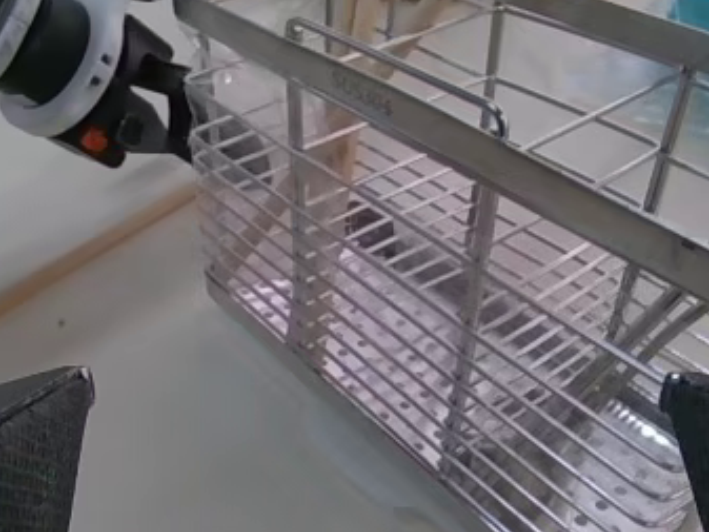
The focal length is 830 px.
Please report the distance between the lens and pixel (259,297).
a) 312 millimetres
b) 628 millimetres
a) 312 millimetres
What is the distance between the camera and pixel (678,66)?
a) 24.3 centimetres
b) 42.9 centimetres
a) 24.3 centimetres
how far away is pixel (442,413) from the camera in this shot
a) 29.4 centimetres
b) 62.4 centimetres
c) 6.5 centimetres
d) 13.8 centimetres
a) 29.4 centimetres
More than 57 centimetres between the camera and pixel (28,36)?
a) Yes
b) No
b) No
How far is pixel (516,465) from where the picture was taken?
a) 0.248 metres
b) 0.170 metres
a) 0.248 metres
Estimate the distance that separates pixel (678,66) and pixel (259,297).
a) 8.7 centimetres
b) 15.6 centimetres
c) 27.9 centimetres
b) 15.6 centimetres
